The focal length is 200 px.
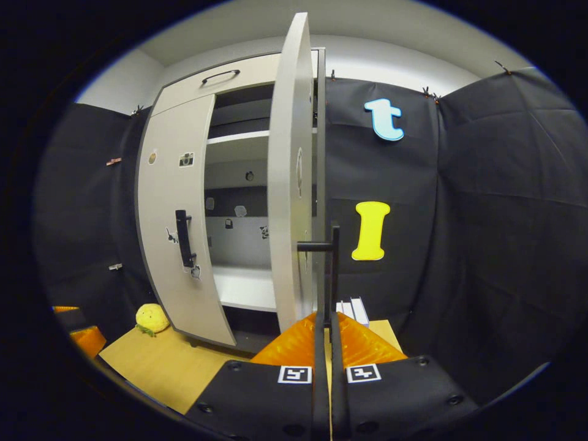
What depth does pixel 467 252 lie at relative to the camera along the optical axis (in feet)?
2.023

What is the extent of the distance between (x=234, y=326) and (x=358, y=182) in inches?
30.32

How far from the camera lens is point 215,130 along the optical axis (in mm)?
657

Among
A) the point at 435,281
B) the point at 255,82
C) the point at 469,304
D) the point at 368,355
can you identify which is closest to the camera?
the point at 368,355

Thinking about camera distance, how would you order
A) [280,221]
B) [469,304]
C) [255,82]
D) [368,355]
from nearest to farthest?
1. [368,355]
2. [280,221]
3. [255,82]
4. [469,304]

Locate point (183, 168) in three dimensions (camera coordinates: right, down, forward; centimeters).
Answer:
(-24.2, -12.7, 36.2)

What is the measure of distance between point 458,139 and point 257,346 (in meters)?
1.289

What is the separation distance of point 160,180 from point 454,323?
133.2cm

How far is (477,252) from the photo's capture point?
55.7cm

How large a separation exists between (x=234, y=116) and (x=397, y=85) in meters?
0.820

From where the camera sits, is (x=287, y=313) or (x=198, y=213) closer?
(x=287, y=313)

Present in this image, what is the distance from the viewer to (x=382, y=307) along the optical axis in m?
0.815

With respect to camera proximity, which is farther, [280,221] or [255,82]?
[255,82]

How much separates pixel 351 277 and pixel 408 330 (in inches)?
23.30

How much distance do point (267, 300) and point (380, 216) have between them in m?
0.566

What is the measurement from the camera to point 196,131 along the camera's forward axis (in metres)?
0.352

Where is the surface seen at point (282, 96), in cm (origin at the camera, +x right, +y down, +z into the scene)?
(-1.4, -11.0, 12.5)

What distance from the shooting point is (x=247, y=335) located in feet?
1.754

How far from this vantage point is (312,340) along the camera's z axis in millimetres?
90

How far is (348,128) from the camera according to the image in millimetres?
701

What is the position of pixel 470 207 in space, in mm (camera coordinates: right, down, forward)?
(767, -71, 600)

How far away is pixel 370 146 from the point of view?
2.315ft

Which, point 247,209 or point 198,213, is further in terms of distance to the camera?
point 247,209
